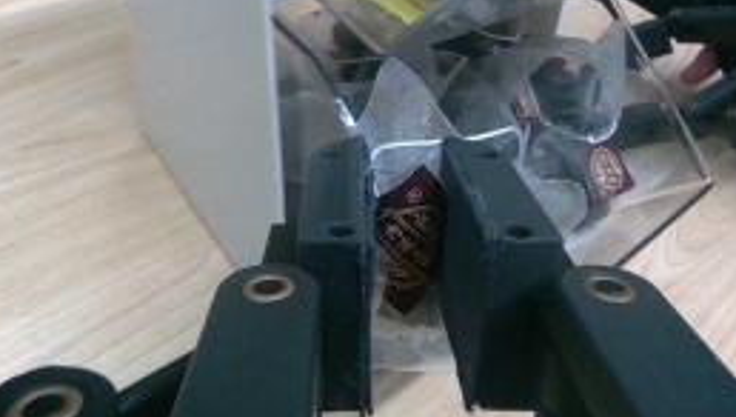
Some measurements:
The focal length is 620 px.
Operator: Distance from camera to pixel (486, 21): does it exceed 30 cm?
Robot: No
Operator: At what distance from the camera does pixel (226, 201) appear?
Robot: 23.1 cm
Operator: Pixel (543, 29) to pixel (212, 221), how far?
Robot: 14.9 cm
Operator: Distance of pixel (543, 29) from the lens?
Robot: 22.7 cm
